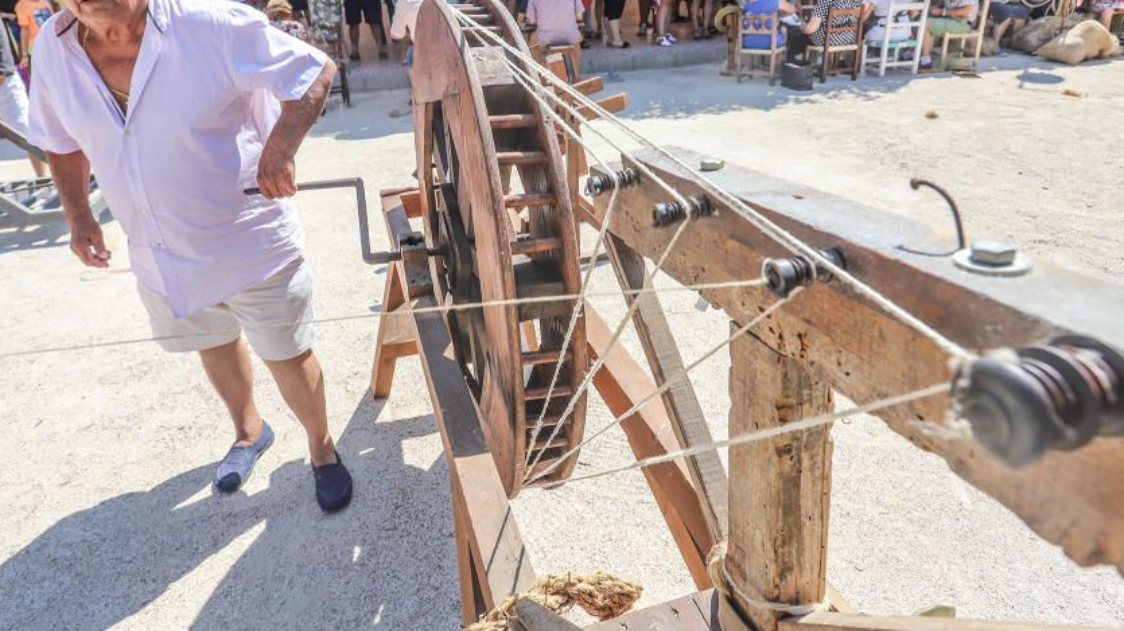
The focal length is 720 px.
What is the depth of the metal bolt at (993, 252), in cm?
60.6
